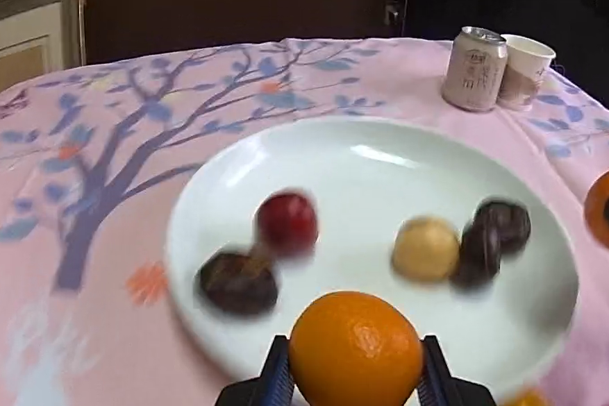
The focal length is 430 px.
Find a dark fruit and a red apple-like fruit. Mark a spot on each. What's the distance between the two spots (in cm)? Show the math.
Dark fruit: pixel (238, 283), depth ≈ 21.2 cm
Red apple-like fruit: pixel (284, 217), depth ≈ 24.2 cm
Offset in the image plane ≈ 4.0 cm
Depth offset = 24.2 - 21.2 = 3.0 cm
Total distance = √(offset in the image plane² + depth offset²) = √(4.0² + 3.0²) = 5.0 cm
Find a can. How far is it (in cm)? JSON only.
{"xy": [477, 64], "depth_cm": 43.0}
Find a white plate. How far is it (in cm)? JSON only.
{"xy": [369, 173], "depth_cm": 33.4}
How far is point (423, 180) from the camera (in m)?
0.34
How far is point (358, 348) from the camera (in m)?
0.11
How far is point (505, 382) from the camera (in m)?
0.19
